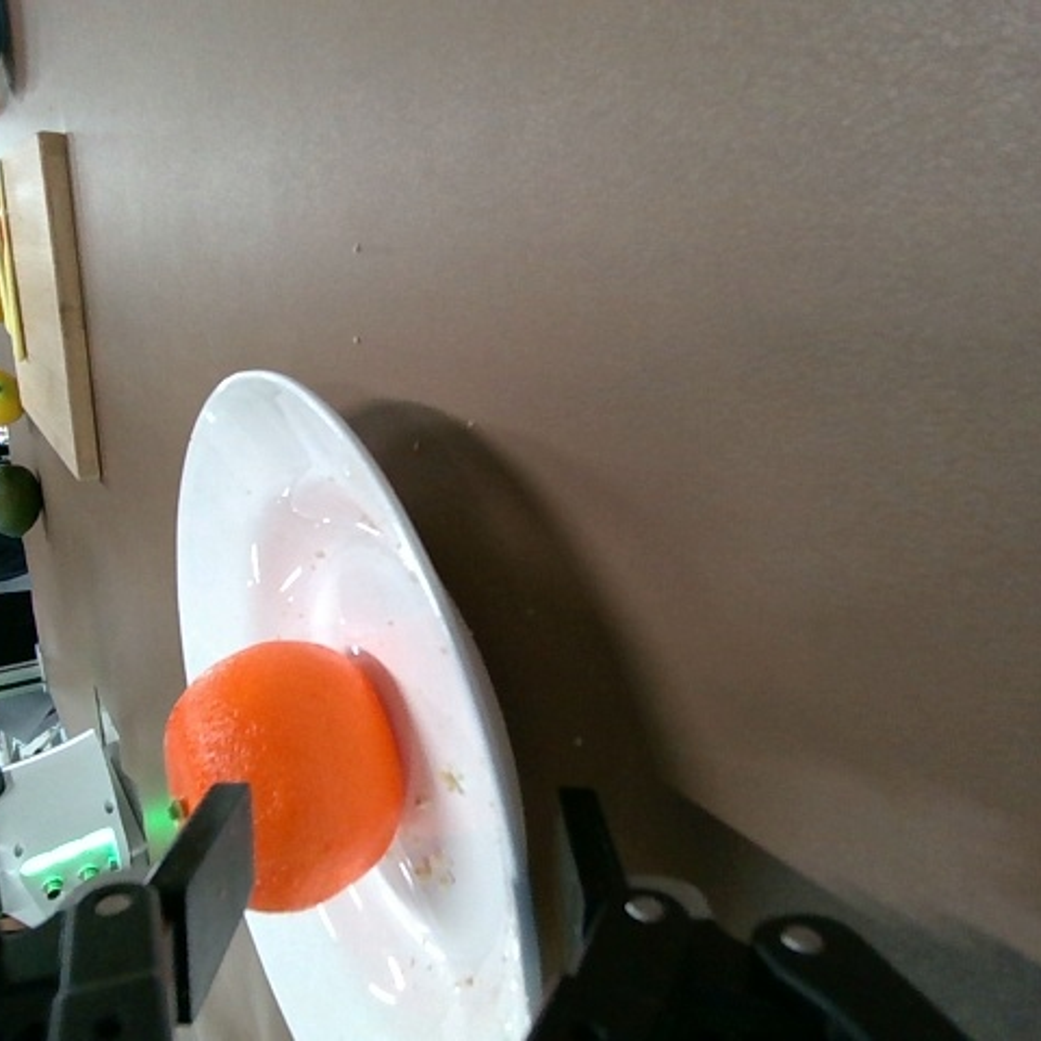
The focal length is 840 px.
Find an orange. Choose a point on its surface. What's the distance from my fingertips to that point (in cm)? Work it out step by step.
Where the fingertips would meet: pixel (405, 829), depth ≈ 16.4 cm
Orange: pixel (285, 716), depth ≈ 22.1 cm
Forward = object depth − fingertip depth = 22.1 − 16.4 = 5.7 cm
Right of the fingertips ≈ -3.5 cm
Down from the fingertips ≈ -0.9 cm
Straight-line distance = √(forward² + right² + down²) = √(5.7² + (-3.5)² + (-0.9)²) = 6.7 cm
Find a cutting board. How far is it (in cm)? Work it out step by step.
Location: (53, 374)
Opposite edges: (31, 140), (62, 458)
Span in the image = √((62 − 31)² + (458 − 140)²) = 320 px
Real span ≈ 23.5 cm
Distance from the camera = focal length × real span ÷ span in the image = 840 × 23.5 ÷ 320 = 61.7 cm
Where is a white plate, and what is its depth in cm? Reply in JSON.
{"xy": [298, 547], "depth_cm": 26.4}
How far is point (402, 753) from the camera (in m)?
0.23
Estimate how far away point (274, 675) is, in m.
0.23
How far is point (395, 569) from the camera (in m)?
0.21
